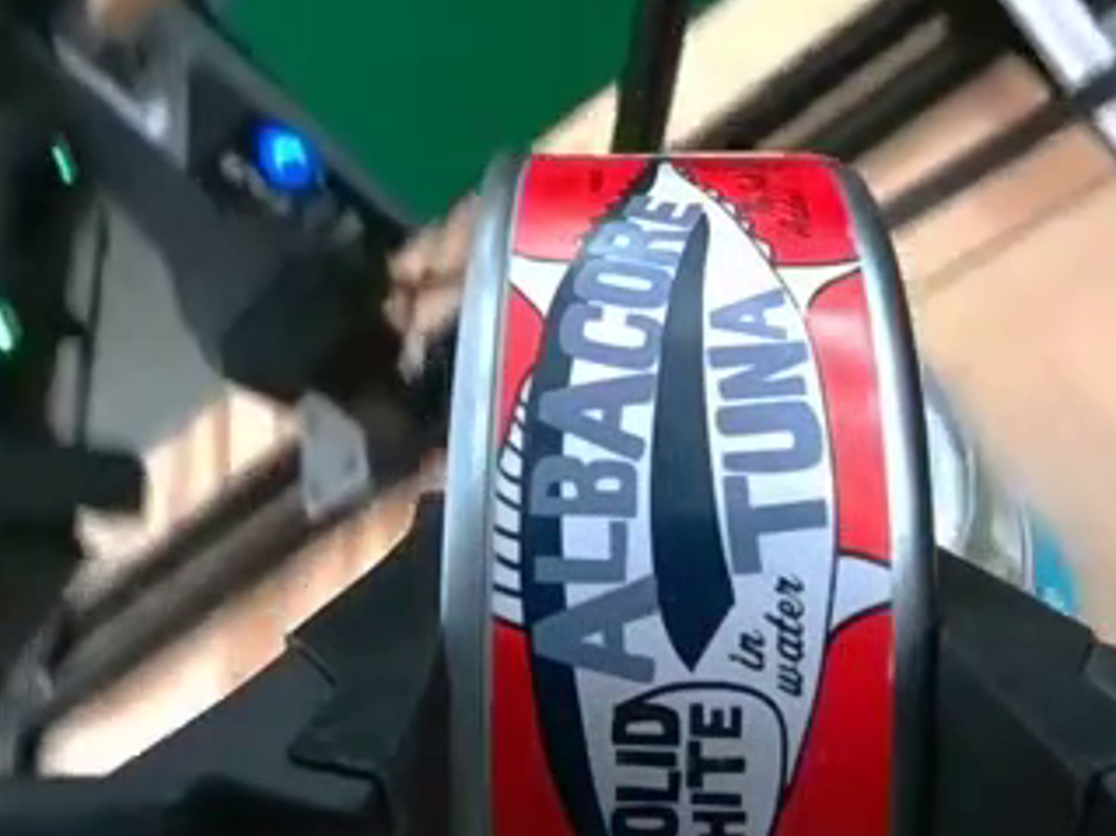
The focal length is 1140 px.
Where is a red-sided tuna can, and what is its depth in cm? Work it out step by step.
Pixel: (690, 592)
Endpoints: (446, 568), (928, 568)
Span in the image = 928 - 446 = 482 px
Actual span ~ 3.3 cm
Distance = focal length * actual span / span in the image = 1140 * 3.3 / 482 = 7.8 cm
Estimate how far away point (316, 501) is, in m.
0.669
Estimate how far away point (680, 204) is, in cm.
9.3
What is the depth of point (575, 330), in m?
0.085
